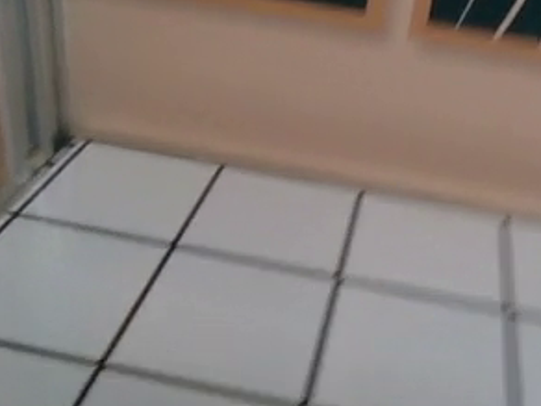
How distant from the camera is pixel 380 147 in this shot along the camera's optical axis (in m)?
0.525

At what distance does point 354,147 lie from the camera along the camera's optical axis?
0.530 metres

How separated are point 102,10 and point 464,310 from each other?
0.322 m

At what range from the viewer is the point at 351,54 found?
1.632 feet

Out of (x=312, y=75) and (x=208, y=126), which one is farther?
(x=208, y=126)

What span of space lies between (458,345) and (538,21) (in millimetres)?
218

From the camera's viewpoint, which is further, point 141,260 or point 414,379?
point 141,260

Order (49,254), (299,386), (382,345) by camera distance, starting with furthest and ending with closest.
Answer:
(49,254) → (382,345) → (299,386)

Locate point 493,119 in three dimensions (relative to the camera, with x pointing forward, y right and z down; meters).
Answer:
(0.494, 0.155, -0.058)

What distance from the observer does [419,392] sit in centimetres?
35.6

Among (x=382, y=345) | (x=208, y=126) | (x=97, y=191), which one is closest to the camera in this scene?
(x=382, y=345)

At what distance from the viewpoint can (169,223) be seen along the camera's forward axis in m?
0.461

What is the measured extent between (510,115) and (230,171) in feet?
0.647

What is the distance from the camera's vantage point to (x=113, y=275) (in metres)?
0.418

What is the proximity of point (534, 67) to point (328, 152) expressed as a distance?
6.19 inches

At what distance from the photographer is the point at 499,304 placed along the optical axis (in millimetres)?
414

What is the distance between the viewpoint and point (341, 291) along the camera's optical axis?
416 millimetres

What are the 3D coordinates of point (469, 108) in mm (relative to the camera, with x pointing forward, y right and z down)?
(494, 138, -65)

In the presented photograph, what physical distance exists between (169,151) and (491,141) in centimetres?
22.9

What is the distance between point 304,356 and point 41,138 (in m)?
0.283

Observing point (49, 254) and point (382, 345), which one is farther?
point (49, 254)

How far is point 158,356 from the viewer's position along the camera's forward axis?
0.368m

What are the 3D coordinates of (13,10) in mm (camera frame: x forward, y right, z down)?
(496, -168, -127)
